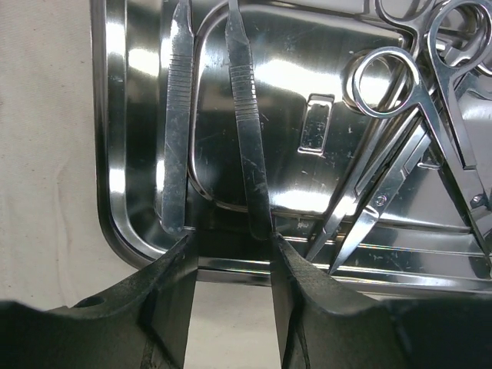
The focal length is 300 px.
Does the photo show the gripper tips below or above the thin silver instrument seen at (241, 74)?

Below.

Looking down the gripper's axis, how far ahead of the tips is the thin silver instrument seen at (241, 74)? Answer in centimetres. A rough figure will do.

4 centimetres.

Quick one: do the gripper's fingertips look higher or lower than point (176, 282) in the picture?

Higher.

